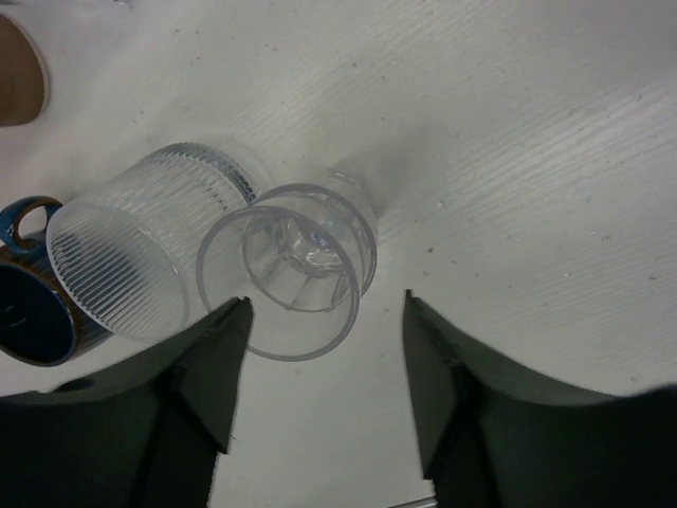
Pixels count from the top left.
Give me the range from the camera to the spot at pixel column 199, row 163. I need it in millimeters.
223mm
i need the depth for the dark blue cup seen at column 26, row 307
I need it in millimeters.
266mm
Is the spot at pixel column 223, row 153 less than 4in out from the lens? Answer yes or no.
no
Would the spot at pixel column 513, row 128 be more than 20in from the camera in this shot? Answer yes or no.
no
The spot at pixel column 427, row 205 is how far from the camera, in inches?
9.4in
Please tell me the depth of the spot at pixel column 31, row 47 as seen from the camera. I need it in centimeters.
23.9cm
